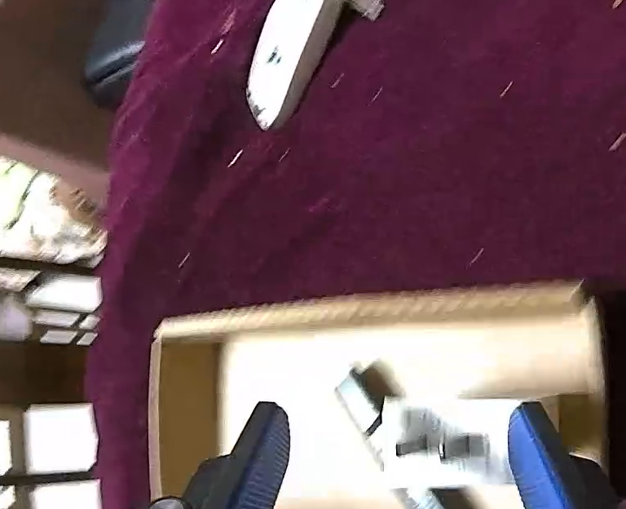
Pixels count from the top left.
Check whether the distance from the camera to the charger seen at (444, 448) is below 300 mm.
yes
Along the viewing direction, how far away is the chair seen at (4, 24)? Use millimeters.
955 mm
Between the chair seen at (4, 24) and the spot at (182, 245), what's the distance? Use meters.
1.100 m
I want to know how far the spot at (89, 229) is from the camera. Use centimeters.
144.4 cm
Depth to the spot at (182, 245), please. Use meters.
0.295 m
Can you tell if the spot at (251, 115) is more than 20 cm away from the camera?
yes
